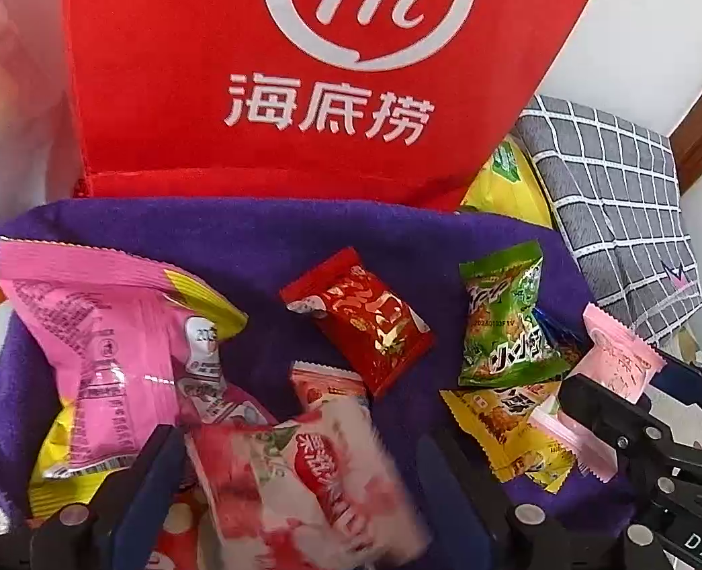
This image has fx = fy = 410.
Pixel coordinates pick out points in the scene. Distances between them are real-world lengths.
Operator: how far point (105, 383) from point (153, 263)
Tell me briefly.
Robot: The real-world distance between point (105, 383) and point (153, 263) is approximately 0.054m.
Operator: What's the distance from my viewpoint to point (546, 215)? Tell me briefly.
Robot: The estimated depth of point (546, 215) from the camera is 0.289m.
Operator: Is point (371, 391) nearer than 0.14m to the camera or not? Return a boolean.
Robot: False
